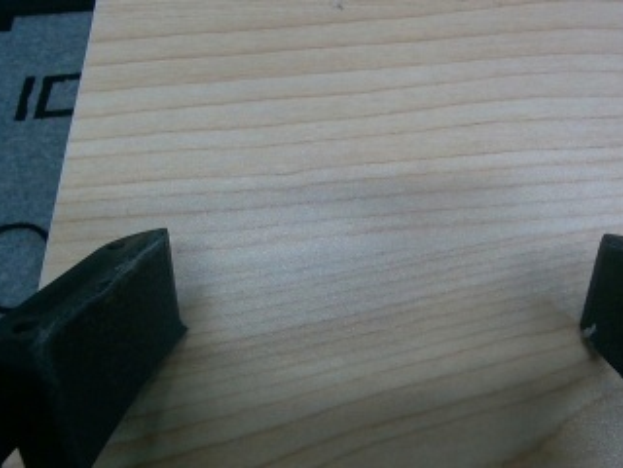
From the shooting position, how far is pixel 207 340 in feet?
0.346

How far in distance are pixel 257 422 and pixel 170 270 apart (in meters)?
0.041

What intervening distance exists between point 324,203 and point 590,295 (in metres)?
0.067

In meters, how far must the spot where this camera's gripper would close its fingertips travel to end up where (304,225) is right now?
0.022

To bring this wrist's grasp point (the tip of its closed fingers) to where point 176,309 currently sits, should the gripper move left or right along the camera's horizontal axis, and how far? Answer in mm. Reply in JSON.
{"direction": "left", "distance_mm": 46}

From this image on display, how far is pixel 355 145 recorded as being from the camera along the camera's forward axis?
123 mm

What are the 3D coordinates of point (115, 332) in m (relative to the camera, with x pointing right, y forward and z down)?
(-0.031, 0.070, 0.016)

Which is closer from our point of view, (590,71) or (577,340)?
(577,340)

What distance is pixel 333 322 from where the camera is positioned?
105 mm

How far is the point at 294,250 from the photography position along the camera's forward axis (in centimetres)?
11.3

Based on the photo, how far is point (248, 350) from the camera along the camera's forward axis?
104mm

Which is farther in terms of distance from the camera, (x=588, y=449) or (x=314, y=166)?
(x=314, y=166)

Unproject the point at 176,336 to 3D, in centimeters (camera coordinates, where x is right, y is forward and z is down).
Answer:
(-3.2, 10.2, 2.4)

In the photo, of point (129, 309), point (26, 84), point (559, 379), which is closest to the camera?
point (129, 309)

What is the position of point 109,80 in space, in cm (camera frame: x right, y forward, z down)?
(-6.3, 13.7, -4.8)

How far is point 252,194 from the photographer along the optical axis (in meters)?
0.119

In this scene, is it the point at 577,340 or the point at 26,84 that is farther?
the point at 26,84

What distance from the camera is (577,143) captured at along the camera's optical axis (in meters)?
0.120

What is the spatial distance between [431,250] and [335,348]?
1.41 inches

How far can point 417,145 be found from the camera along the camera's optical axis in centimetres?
12.2

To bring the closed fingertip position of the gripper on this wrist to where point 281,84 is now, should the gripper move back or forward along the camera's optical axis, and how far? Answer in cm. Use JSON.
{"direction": "forward", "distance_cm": 2.0}

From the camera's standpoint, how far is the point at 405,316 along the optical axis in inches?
4.12

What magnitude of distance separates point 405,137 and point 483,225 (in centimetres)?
3.4

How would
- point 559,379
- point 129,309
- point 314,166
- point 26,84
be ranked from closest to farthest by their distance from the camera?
1. point 129,309
2. point 559,379
3. point 314,166
4. point 26,84

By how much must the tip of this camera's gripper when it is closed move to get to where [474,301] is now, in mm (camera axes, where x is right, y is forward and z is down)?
(24, -7, 10)

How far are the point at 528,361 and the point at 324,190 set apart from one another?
0.224ft
